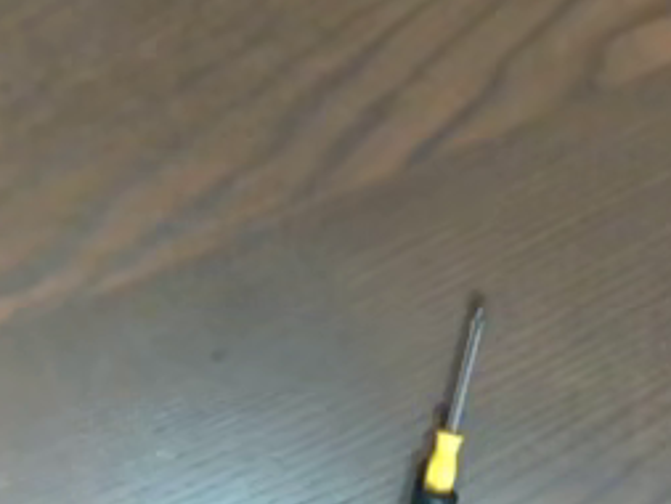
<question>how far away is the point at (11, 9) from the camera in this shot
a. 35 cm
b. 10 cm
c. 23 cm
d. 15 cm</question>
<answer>a. 35 cm</answer>
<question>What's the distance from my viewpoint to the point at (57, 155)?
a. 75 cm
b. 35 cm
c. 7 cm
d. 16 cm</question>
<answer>b. 35 cm</answer>
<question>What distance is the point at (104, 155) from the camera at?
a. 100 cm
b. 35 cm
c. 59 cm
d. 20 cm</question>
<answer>b. 35 cm</answer>
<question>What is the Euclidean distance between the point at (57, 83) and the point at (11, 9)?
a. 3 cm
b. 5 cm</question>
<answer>a. 3 cm</answer>
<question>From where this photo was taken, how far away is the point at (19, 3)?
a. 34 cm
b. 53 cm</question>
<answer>a. 34 cm</answer>
